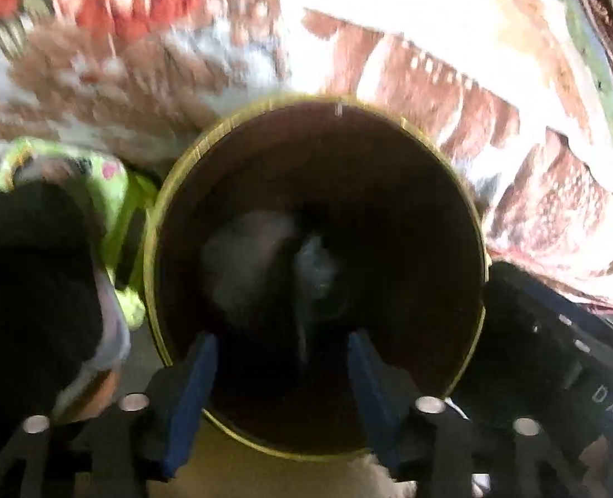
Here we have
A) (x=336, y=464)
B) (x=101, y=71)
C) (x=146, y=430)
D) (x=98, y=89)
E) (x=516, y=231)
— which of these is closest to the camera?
(x=146, y=430)

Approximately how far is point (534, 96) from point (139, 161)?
465 mm

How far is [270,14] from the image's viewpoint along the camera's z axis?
0.550 feet

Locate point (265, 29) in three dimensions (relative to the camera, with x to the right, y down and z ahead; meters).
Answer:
(-0.022, -0.132, 0.174)

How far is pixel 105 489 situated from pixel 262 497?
217 millimetres

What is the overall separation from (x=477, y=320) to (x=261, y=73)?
0.236 meters

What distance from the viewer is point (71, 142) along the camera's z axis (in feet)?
1.206

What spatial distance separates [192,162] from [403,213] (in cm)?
20.4

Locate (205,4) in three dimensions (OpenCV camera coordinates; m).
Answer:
(-0.056, -0.146, 0.158)

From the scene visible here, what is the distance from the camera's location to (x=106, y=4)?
14.3cm

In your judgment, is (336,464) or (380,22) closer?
(380,22)

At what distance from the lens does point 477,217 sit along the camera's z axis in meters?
0.247

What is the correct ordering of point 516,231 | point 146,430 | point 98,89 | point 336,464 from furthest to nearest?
point 516,231, point 336,464, point 98,89, point 146,430

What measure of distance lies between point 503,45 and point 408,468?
1.036 ft

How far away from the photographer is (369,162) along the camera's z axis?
11.21 inches

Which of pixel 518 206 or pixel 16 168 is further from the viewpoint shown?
pixel 16 168

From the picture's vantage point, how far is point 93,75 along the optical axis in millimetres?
196

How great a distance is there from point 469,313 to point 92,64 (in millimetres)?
343

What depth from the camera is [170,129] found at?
0.277 metres

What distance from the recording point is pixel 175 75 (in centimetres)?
20.1

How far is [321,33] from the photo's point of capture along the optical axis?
0.588 feet

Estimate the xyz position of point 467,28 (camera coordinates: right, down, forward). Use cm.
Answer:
(12.9, -17.3, 20.5)

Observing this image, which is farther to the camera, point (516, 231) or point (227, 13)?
point (516, 231)
